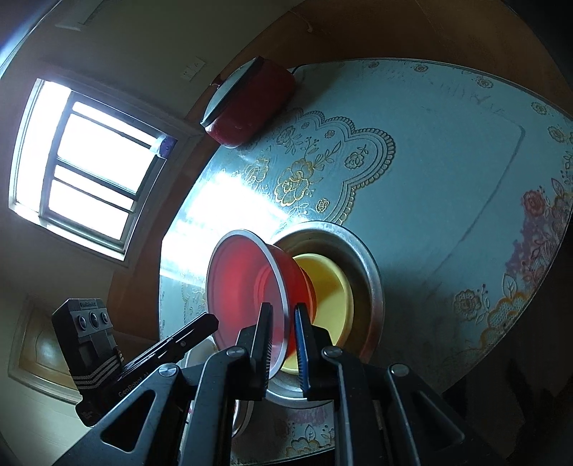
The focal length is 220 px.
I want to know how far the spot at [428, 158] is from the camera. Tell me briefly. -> Looks like 19.3 centimetres.
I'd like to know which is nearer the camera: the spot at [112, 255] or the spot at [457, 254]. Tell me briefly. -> The spot at [457, 254] is closer.
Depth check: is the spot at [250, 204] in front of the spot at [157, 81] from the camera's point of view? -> yes
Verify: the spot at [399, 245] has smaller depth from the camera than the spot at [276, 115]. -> yes
